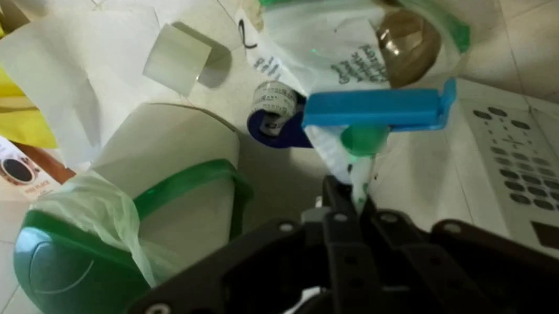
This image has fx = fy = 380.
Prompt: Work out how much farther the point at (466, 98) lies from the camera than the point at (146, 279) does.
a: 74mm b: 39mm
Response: a

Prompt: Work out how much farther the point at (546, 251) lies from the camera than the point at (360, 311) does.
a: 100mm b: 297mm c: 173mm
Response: c

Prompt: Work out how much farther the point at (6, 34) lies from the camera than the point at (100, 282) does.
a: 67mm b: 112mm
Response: a

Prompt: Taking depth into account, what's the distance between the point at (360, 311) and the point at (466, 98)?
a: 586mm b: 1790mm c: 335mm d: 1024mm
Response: c

